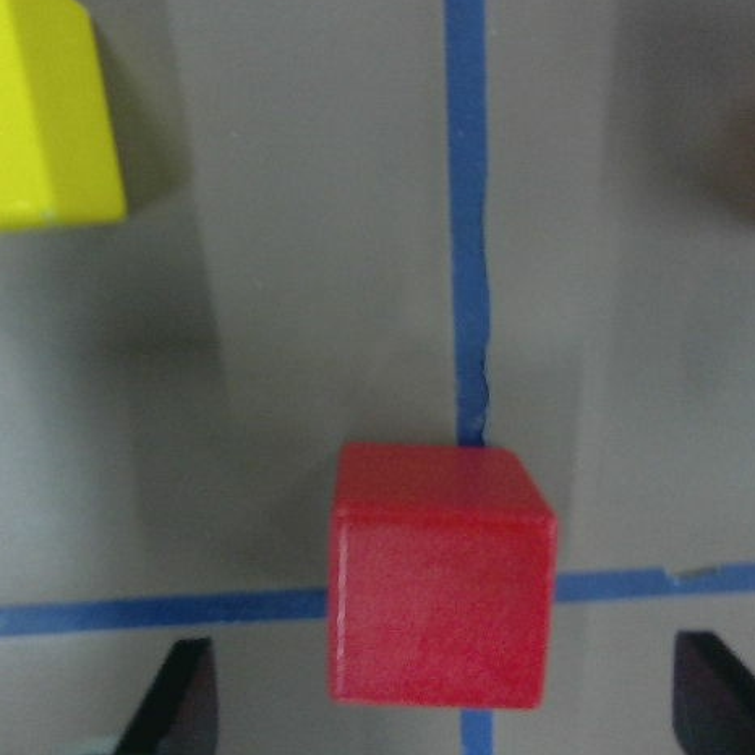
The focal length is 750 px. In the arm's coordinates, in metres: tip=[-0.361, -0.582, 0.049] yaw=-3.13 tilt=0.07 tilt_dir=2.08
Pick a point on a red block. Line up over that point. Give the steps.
Red block: pixel (444, 575)
Where the gripper would land: (436, 640)
Offset right in the image: about 0.002 m
Offset up in the image: about 0.016 m
Image right, in the arm's axes = (cos(yaw), sin(yaw)) = (cos(-3.13), sin(-3.13)) = (-1.000, -0.012)
Image up, in the arm's axes = (-sin(yaw), cos(yaw)) = (0.012, -1.000)
Move = offset right * image right + offset up * image up = 0.002 * (-1.000, -0.012) + 0.016 * (0.012, -1.000) = (-0.002, -0.016) m
Target = tip + move = (-0.361, -0.582) + (-0.002, -0.016) = (-0.363, -0.598) m
Distance to move = sqrt((-0.002)^2 + (-0.016)^2) = 0.016 m
Already lined up (within 0.02 m)? 0.016 < 0.02, so yes
